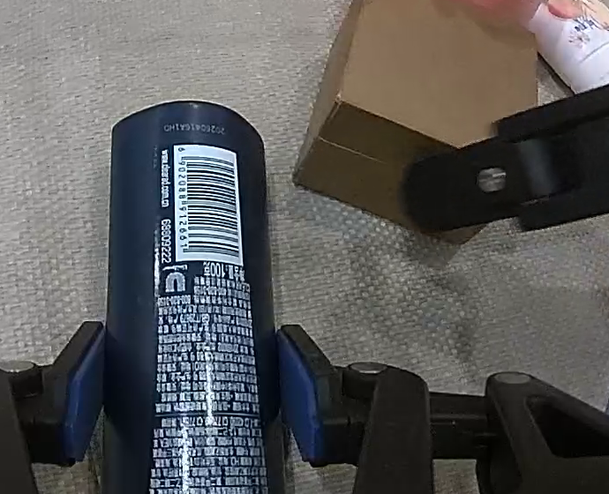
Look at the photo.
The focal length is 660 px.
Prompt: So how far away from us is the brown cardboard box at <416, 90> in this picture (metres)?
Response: 0.162

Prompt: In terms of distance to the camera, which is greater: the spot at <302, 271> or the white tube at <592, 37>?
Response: white tube at <592, 37>

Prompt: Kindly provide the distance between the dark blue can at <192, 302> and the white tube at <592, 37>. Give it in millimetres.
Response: 190

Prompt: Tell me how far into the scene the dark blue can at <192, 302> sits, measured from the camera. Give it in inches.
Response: 5.1

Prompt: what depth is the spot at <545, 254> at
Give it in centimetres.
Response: 20.4

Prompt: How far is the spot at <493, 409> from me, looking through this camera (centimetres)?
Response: 9.7

